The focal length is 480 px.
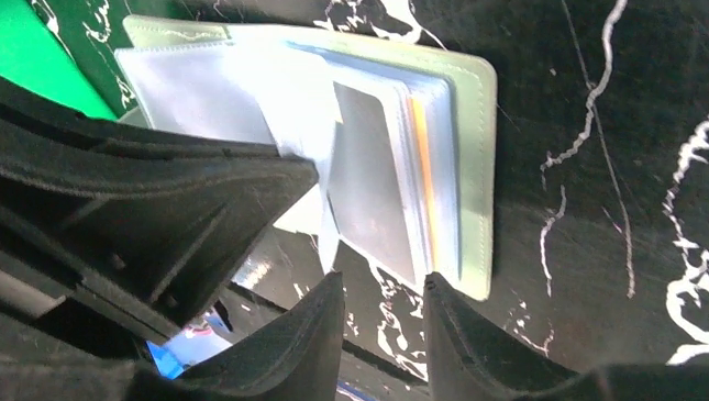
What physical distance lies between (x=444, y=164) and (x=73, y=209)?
0.368 ft

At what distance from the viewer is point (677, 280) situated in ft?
0.45

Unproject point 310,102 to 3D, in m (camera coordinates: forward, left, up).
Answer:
(0.174, 0.015, 0.035)

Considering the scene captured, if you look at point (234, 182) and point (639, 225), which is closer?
point (639, 225)

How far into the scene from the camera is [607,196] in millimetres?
134

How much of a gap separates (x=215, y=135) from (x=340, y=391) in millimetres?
282

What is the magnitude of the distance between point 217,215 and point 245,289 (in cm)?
24.2

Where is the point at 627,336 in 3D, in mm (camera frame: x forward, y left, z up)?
(165, -100, -50)

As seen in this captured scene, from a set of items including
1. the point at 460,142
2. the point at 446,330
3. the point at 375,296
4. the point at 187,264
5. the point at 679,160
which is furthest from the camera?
the point at 375,296

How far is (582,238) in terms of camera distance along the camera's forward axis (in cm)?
15.0

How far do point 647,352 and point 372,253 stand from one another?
120 millimetres

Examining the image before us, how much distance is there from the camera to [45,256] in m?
0.13

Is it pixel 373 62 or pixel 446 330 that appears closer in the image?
pixel 446 330

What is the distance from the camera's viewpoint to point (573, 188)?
14.0 centimetres

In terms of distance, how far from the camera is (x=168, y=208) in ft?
0.52

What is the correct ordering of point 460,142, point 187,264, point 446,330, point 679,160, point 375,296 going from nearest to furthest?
1. point 446,330
2. point 679,160
3. point 460,142
4. point 187,264
5. point 375,296

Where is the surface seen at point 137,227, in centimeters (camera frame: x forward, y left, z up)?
(15.5, 6.8, -0.9)

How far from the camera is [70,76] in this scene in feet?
0.94

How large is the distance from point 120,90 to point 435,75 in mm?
209

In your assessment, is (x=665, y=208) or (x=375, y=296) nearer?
(x=665, y=208)

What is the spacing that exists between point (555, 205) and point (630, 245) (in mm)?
25

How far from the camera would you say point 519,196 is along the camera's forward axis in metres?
0.15

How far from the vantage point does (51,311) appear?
147 mm
